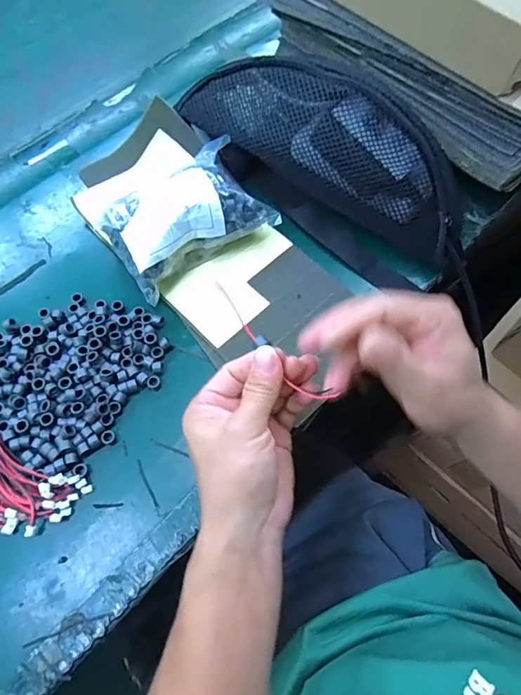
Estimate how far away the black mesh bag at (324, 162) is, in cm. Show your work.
Edge pixels: (183, 97), (438, 259)
Physical size ≈ 26.9 cm
Size in pixels = √((438 − 183)² + (259 − 97)²) = 302 px
Focal length ≈ 460 px
Distance = focal length × physical size / size in pixels = 460 × 26.9 / 302 = 41.0 cm
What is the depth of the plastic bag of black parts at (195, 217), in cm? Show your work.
Edge pixels: (145, 298), (275, 210)
Physical size ≈ 13.9 cm
Size in pixels = √((275 − 145)² + (298 − 210)²) = 157 px
Distance = focal length × physical size / size in pixels = 460 × 13.9 / 157 = 40.7 cm
